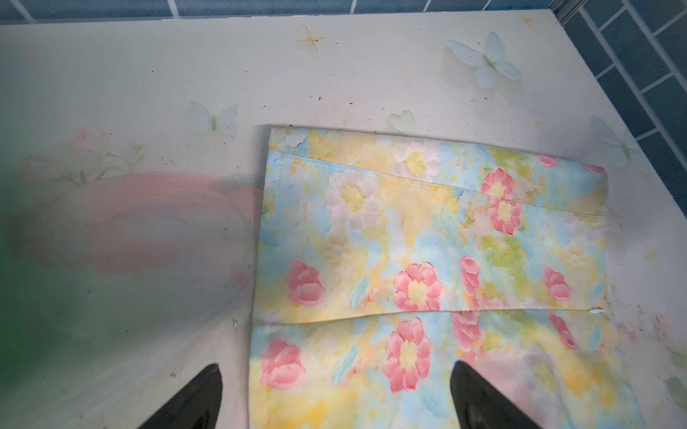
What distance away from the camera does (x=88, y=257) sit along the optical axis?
0.167 meters

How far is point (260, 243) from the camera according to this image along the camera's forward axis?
7.73 inches

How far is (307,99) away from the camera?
24.6 cm

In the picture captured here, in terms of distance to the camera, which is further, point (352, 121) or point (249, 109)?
point (352, 121)

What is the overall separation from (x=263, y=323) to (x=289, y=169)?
12.2cm

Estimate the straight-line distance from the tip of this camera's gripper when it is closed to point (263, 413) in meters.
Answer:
0.111

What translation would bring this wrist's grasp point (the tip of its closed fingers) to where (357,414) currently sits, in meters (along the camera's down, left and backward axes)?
(0.077, -0.018, -0.086)

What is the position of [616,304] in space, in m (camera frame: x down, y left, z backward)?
(0.078, -0.324, -0.277)

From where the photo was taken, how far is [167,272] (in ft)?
0.577

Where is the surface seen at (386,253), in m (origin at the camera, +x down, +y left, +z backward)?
(0.019, -0.046, -0.218)

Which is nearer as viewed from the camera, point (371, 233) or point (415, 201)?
point (371, 233)

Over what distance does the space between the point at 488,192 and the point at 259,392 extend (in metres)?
0.281

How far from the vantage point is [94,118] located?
192mm

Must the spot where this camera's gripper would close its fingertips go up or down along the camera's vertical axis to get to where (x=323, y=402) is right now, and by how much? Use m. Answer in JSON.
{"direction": "down", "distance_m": 0.066}

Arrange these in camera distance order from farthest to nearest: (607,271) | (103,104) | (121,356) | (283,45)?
1. (607,271)
2. (283,45)
3. (103,104)
4. (121,356)

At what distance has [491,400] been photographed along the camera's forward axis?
0.070m

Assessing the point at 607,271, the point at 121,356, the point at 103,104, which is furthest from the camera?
the point at 607,271

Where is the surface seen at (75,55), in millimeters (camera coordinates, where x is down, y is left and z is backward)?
(-138, 217, -201)

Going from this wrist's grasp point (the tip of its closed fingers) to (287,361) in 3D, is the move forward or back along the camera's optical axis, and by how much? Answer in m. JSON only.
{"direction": "forward", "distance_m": 0.081}

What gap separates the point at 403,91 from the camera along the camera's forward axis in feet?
0.930

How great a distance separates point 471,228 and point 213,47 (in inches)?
12.23

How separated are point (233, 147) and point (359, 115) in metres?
0.132

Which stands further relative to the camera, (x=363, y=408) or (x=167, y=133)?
(x=167, y=133)

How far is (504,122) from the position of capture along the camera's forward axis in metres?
0.314

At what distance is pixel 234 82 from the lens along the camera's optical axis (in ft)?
0.757

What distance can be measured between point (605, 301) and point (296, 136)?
381 mm

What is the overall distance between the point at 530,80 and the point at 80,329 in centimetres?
56.1
